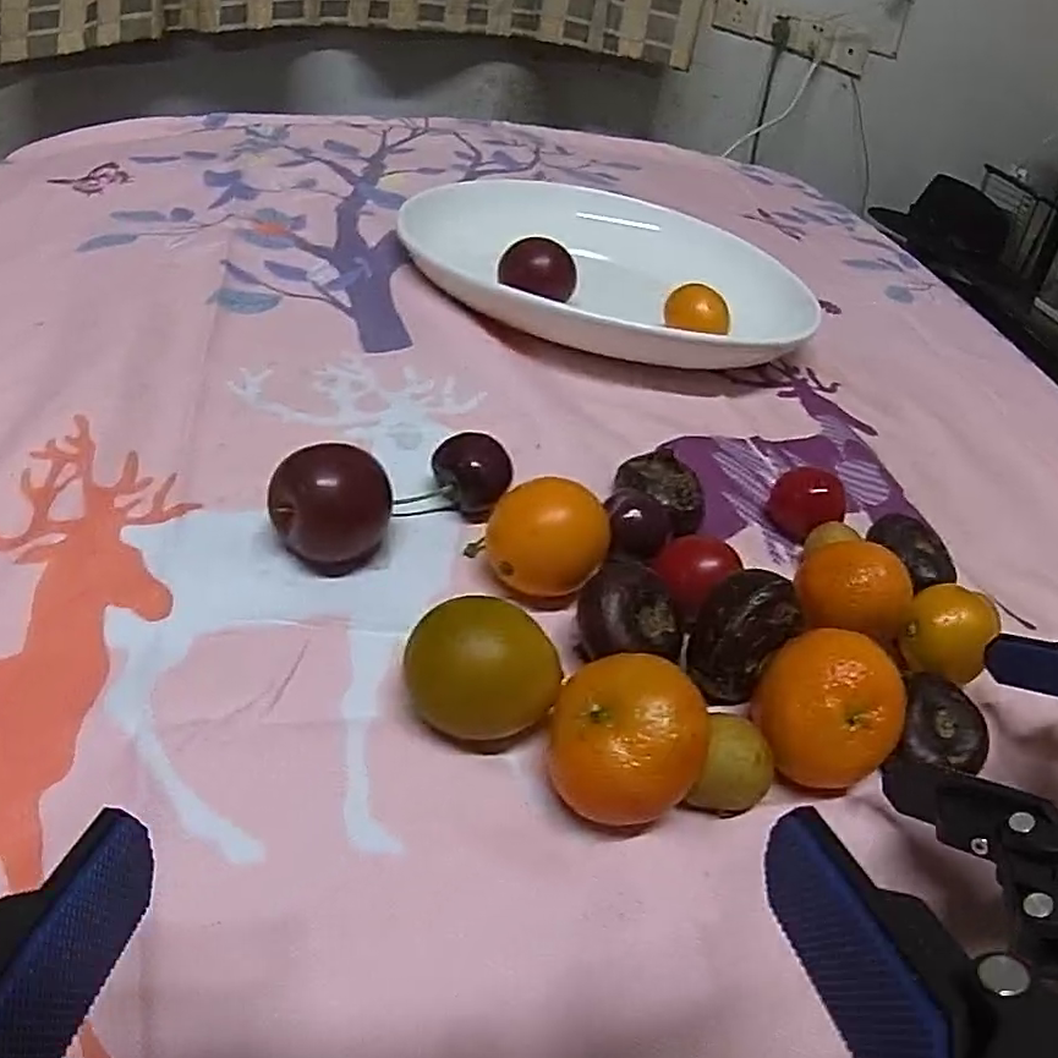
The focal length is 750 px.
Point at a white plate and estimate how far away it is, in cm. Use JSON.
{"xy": [632, 248], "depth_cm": 46.6}
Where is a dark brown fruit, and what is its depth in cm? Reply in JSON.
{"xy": [327, 491], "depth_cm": 22.4}
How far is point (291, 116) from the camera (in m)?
0.633
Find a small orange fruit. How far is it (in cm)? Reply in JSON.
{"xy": [632, 723], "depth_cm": 17.2}
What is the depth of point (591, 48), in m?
0.839
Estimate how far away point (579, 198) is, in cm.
48.2
